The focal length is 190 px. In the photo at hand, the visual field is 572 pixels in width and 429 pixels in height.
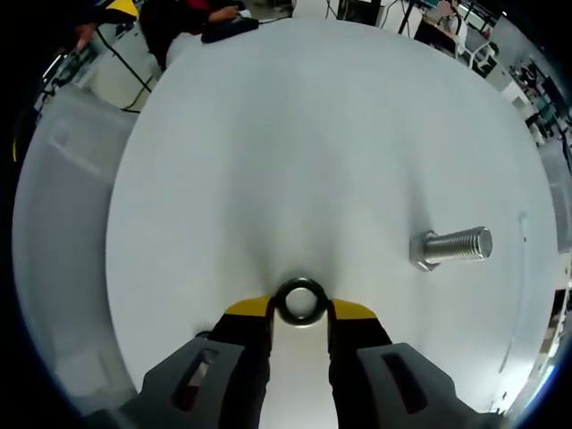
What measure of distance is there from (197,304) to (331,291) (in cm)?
9.7

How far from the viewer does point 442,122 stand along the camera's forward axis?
5.94 inches

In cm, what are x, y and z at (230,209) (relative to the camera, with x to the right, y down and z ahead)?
(-4.5, -0.6, 13.1)

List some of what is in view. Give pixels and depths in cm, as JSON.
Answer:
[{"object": "washer", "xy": [300, 300], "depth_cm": 11.7}]

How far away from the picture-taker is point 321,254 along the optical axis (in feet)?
0.405

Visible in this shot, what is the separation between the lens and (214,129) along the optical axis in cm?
14.8

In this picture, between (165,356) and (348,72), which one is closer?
(165,356)

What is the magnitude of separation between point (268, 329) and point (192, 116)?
194mm

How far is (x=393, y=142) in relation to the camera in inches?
5.59

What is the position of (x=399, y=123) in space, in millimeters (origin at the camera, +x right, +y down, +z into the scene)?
(103, -92, 147)

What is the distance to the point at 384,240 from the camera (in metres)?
0.124

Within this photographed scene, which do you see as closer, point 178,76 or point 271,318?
point 271,318

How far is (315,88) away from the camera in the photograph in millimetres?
157

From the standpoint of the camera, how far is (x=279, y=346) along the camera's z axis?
110mm

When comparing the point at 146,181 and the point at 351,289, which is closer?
the point at 351,289

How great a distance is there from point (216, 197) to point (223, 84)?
138mm

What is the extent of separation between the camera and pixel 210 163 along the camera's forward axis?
0.140 m

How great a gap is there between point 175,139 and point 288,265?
0.512 feet
